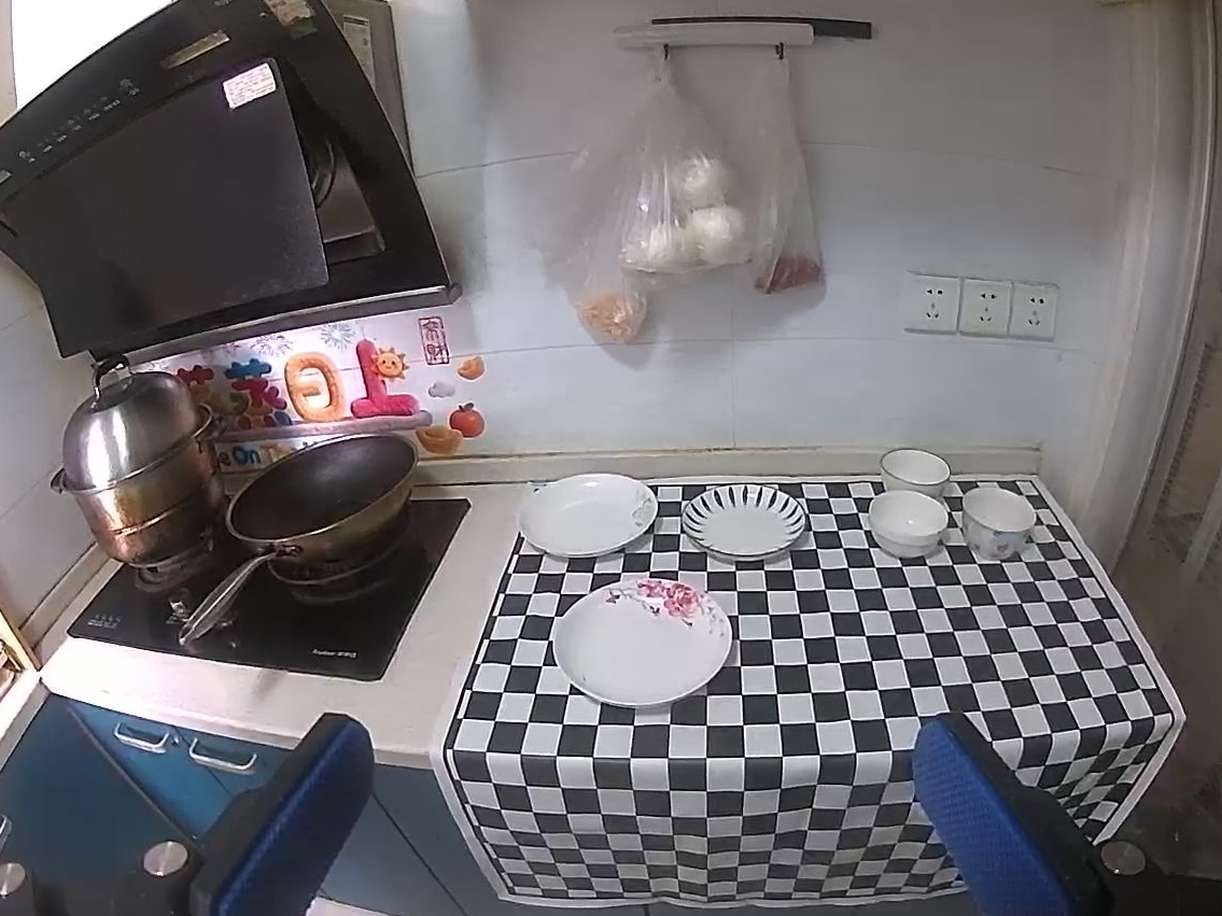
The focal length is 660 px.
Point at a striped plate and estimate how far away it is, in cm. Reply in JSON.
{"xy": [744, 524], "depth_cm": 94.0}
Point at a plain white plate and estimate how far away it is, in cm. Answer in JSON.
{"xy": [588, 513], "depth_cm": 100.2}
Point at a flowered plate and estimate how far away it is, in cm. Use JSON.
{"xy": [642, 643], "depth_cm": 77.0}
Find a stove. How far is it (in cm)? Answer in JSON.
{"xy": [281, 594], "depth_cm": 87.8}
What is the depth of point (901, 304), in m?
0.865
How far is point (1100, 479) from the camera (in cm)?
84.1
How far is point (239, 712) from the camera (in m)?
0.696
